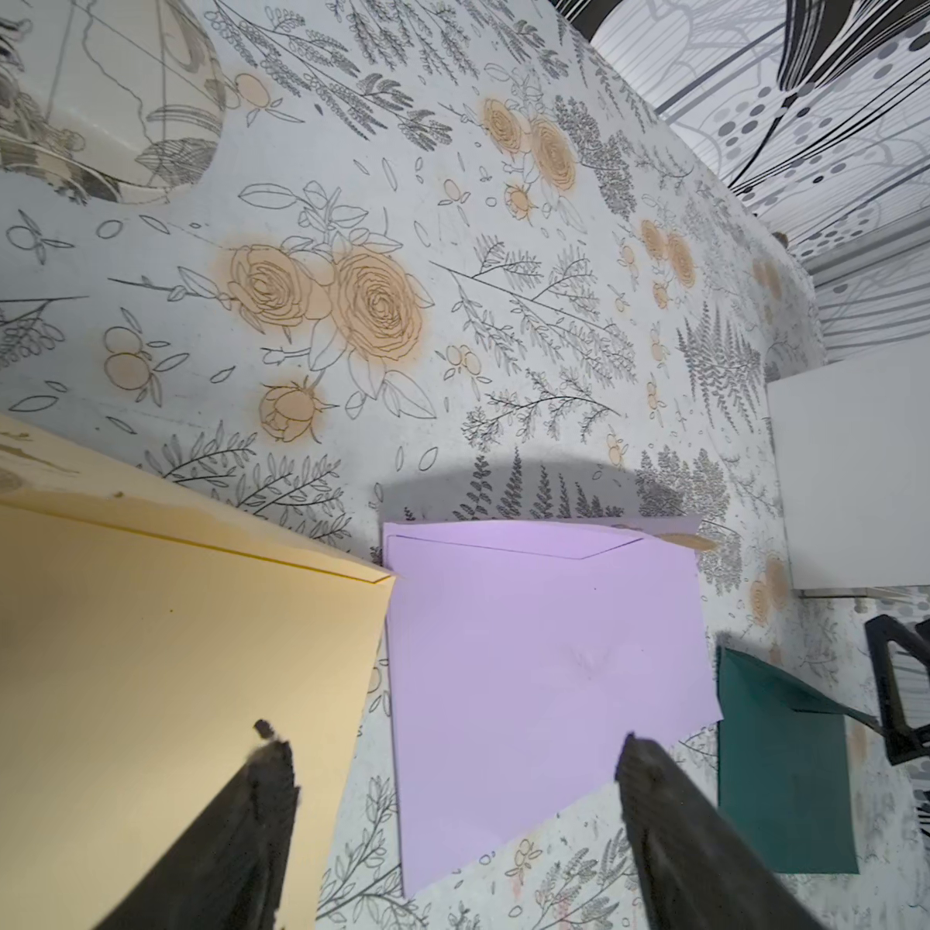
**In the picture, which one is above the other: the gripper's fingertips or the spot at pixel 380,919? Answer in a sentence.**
The gripper's fingertips appear above the spot at pixel 380,919 in the picture.

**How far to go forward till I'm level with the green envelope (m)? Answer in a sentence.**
The gripper's remaining advance to be level with the green envelope is 0.173 metres.

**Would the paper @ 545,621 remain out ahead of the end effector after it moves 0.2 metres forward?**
No

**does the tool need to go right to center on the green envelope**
Yes

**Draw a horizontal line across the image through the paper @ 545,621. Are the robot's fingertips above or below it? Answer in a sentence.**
The robot's fingertips appear below the paper @ 545,621 in the image.

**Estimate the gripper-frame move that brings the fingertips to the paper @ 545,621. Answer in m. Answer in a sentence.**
Using the gripper's own axes, the move from the fingertips to the paper @ 545,621 is 0.042 metres right, 0.069 metres down and 0.111 metres forward.

